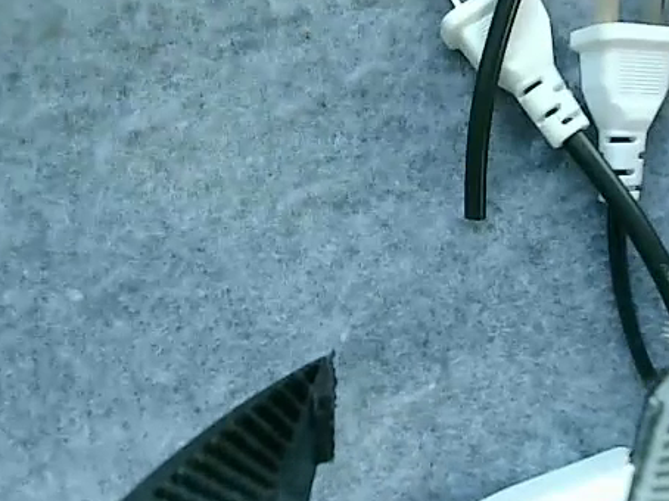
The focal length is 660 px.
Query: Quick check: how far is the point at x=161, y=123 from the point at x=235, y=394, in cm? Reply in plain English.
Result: Around 7.5 centimetres, point to point.
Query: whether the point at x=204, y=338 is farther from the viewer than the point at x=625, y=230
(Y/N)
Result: Y
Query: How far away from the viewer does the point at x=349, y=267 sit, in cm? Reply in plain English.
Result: The point at x=349, y=267 sits about 17.1 centimetres away.
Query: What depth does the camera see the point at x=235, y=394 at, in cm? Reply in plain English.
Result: I'd say 17.7 centimetres.
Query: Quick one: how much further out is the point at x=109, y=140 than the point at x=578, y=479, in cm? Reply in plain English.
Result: The point at x=109, y=140 is farther by 3.8 centimetres.
